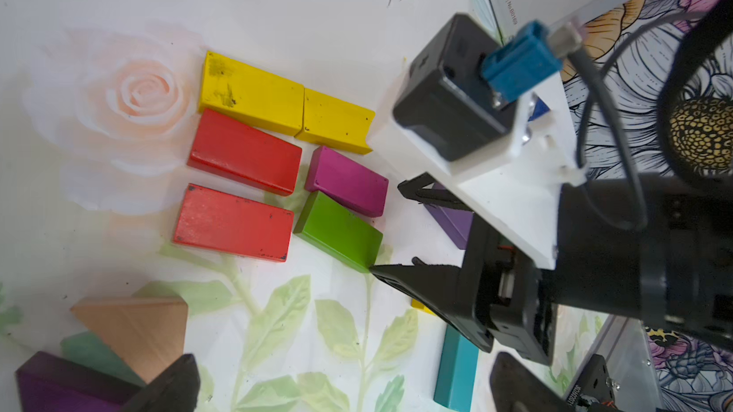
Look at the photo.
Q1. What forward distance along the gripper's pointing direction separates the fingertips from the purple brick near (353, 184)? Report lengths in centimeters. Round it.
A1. 13

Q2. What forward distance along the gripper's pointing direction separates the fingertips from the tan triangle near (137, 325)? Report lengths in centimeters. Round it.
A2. 3

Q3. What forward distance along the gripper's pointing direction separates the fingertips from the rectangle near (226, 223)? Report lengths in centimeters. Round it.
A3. 8

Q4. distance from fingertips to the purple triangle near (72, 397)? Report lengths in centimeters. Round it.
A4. 11

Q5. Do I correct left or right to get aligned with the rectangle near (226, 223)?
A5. left

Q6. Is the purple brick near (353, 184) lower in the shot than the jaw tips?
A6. no

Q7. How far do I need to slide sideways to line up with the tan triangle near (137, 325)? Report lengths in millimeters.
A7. 89 to the left

